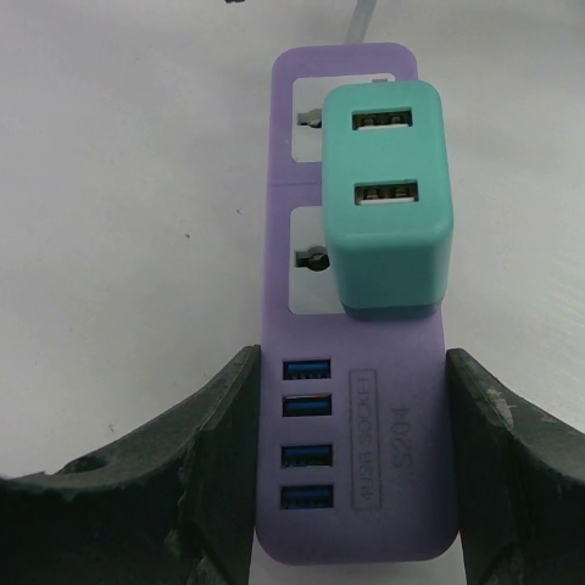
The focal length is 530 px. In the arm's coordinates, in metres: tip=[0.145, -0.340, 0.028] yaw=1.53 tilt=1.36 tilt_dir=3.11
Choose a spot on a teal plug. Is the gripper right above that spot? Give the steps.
Teal plug: pixel (386, 165)
Spot straight below the gripper: (360, 360)
Offset right in the image ≈ 0.008 m
Offset up in the image ≈ 0.018 m
Image right, in the arm's axes = (cos(yaw), sin(yaw)) = (cos(1.53), sin(1.53)) = (0.041, 0.999)
Image up, in the arm's axes = (-sin(yaw), cos(yaw)) = (-0.999, 0.041)
Move = offset right × image right + offset up × image up = 0.008 × (0.041, 0.999) + 0.018 × (-0.999, 0.041) = (-0.018, 0.009) m
Goal = tip + move = (0.145, -0.340) + (-0.018, 0.009) = (0.127, -0.331) m
Length of the move = √((-0.018)² + 0.009²) = 0.02012 m
Lined up (within 0.02 m)? 0.02012 ≥ 0.02, so no
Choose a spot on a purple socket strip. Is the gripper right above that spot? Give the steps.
Purple socket strip: pixel (379, 518)
Spot straight below the gripper: (360, 360)
Offset right in the image ≈ 0.004 m
Offset up in the image ≈ -0.043 m
Image right, in the arm's axes = (cos(yaw), sin(yaw)) = (cos(1.53), sin(1.53)) = (0.041, 0.999)
Image up, in the arm's axes = (-sin(yaw), cos(yaw)) = (-0.999, 0.041)
Move = offset right × image right + offset up × image up = 0.004 × (0.041, 0.999) + (-0.043) × (-0.999, 0.041) = (0.043, 0.002) m
Goal = tip + move = (0.145, -0.340) + (0.043, 0.002) = (0.188, -0.338) m
Length of the move = √(0.043² + 0.002²) = 0.043 m
Lined up (within 0.02 m)? 0.043 ≥ 0.02, so no
